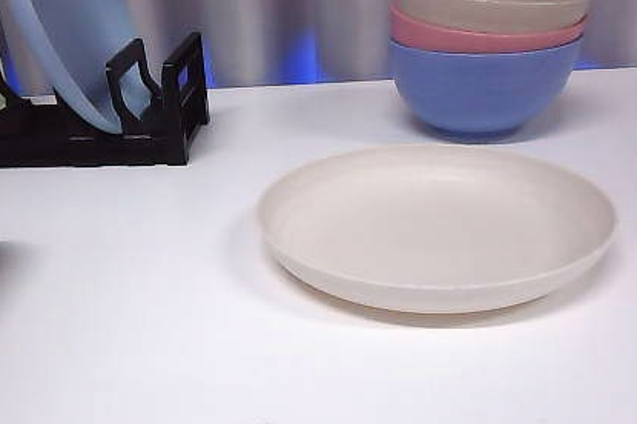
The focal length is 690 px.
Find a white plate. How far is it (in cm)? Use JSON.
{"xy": [419, 226], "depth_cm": 43.2}
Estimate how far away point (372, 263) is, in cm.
40.2
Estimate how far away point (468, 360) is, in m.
0.326
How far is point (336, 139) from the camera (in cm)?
60.0
